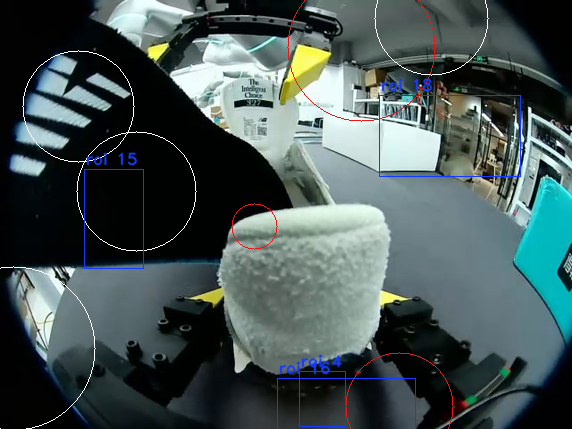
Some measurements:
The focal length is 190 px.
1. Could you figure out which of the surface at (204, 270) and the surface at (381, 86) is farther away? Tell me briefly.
That's the surface at (381, 86).
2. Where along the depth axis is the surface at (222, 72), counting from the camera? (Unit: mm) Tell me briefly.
Around 1014 millimetres.
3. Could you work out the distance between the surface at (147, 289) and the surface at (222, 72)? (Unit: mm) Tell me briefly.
About 1538 millimetres, straight-line.
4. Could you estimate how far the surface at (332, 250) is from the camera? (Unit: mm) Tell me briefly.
Looks like 49 millimetres.
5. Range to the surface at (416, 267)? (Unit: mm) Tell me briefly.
173 millimetres, roughly.
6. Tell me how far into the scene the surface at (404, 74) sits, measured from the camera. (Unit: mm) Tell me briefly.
Its depth is about 2144 millimetres.
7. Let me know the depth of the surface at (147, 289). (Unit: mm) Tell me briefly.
About 139 millimetres.
